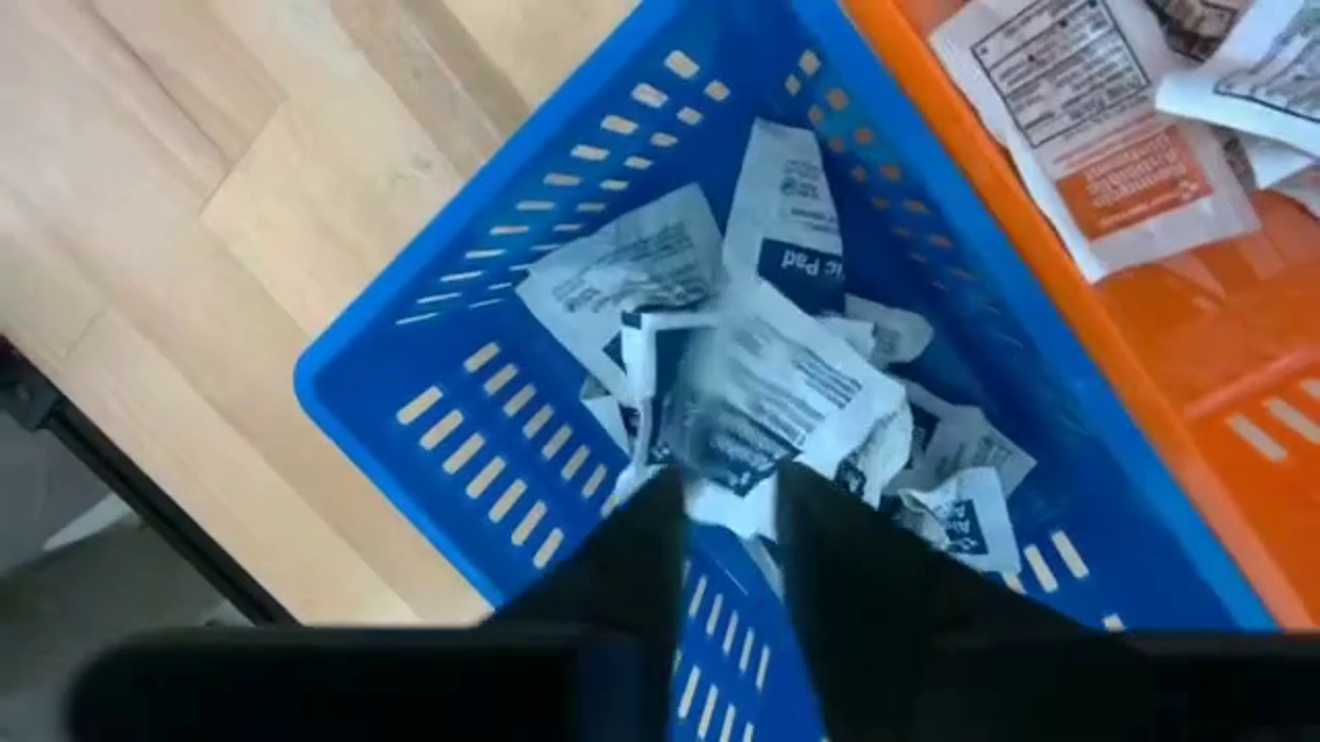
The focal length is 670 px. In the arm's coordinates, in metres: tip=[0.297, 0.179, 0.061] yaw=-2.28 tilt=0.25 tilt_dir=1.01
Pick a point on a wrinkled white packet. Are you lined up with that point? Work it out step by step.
Wrinkled white packet: at (774, 392)
Going straight down, the gripper lands at: (749, 421)
Gap right in the image ≈ 0.005 m
Gap up in the image ≈ 0.005 m
Image right, in the arm's axes = (cos(yaw), sin(yaw)) = (cos(-2.28), sin(-2.28)) = (-0.651, -0.759)
Image up, in the arm's axes = (-sin(yaw), cos(yaw)) = (0.759, -0.651)
Move = gap right × image right + gap up × image up = 0.005 × (-0.651, -0.759) + 0.005 × (0.759, -0.651) = (0.001, -0.007) m
New position = tip + move = (0.297, 0.179) + (0.001, -0.007) = (0.298, 0.172) m
Length of the move = √(0.001² + (-0.007)²) = 0.007 m
Lined up (within 0.02 m)? 0.007 < 0.02, so yes
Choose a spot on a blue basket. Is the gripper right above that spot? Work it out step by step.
Blue basket: at (496, 372)
Going straight down, the gripper lands at: (749, 421)
Gap right in the image ≈ -0.064 m
Gap up in the image ≈ -0.004 m
Image right, in the arm's axes = (cos(yaw), sin(yaw)) = (cos(-2.28), sin(-2.28)) = (-0.651, -0.759)
Image up, in the arm's axes = (-sin(yaw), cos(yaw)) = (0.759, -0.651)
Move = gap right × image right + gap up × image up = -0.064 × (-0.651, -0.759) + (-0.004) × (0.759, -0.651) = (0.039, 0.051) m
New position = tip + move = (0.297, 0.179) + (0.039, 0.051) = (0.336, 0.230) m
Length of the move = √(0.039² + 0.051²) = 0.064 m
Lined up (within 0.02 m)? 0.064 ≥ 0.02, so no
